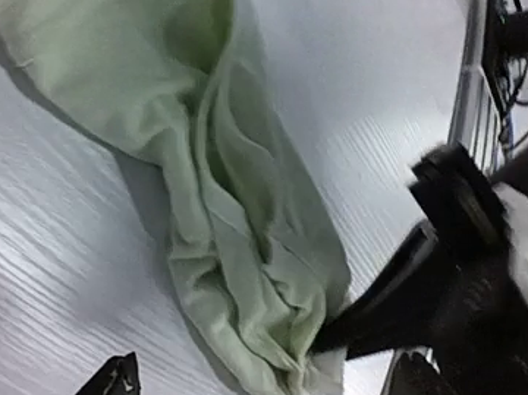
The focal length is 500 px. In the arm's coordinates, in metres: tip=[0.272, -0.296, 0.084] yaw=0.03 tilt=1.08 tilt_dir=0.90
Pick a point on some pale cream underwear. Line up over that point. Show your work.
Pale cream underwear: at (178, 149)
Going straight down, the gripper lands at: (73, 338)
Gap right in the picture ≈ 0.023 m
Gap up in the picture ≈ 0.063 m
Picture right, in the arm's axes = (cos(yaw), sin(yaw)) = (cos(0.03), sin(0.03)) = (1.000, 0.030)
Picture up, in the arm's axes = (-sin(yaw), cos(yaw)) = (-0.030, 1.000)
Move = gap right × picture right + gap up × picture up = 0.023 × (1.000, 0.030) + 0.063 × (-0.030, 1.000) = (0.021, 0.064) m
Target = tip + move = (0.272, -0.296) + (0.021, 0.064) = (0.293, -0.232) m
Distance to move = √(0.021² + 0.064²) = 0.067 m
Lined up to begin with (within 0.02 m)? 0.067 ≥ 0.02, so no
